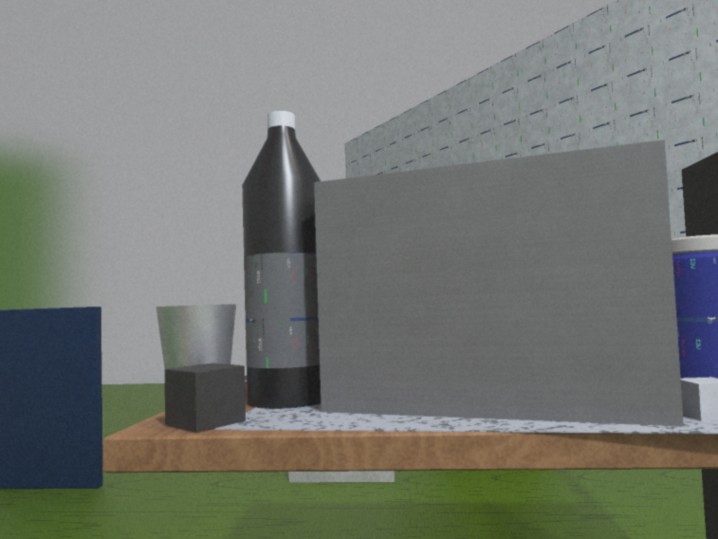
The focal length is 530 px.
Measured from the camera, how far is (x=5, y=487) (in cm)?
224.3

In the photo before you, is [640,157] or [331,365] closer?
[640,157]

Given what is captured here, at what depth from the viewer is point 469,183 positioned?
1.526 ft

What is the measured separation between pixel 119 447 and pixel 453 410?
0.280 metres

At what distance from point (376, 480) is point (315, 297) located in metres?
1.796

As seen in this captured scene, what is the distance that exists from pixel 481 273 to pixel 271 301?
21.0 centimetres

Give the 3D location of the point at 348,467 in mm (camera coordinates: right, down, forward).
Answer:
(-8, 155, 417)

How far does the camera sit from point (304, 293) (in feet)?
1.781

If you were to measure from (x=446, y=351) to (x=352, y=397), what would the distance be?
0.324ft

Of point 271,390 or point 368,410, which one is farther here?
point 271,390

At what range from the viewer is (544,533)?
1624 mm

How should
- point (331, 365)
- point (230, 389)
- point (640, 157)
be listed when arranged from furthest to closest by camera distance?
point (331, 365) → point (230, 389) → point (640, 157)

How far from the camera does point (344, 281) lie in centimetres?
50.2

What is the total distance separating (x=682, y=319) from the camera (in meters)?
0.483

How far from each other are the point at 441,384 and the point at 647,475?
208.7 cm

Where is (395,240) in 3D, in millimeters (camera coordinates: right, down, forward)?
(33, -26, 486)

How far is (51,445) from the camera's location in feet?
7.326

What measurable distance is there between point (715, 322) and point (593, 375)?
0.142m

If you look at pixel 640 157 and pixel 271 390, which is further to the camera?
pixel 271 390

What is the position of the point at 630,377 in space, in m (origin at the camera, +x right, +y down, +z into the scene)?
(0.212, 0.084, 0.414)

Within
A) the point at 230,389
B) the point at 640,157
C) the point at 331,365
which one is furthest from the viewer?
the point at 331,365

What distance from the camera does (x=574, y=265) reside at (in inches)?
17.01

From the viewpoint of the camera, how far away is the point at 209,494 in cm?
208.2
